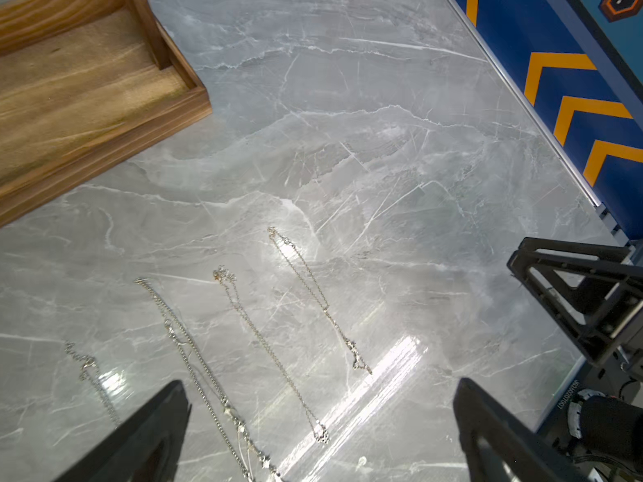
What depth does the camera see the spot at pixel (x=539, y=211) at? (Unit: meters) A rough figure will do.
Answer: 0.38
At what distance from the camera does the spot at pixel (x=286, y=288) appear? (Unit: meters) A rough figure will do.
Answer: 0.29
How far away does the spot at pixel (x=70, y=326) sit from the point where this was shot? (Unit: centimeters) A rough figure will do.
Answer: 25
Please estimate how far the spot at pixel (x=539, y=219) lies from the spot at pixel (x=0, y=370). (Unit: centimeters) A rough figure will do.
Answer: 60
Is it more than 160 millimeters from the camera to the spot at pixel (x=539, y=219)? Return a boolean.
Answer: True
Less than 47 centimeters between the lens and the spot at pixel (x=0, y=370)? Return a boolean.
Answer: True
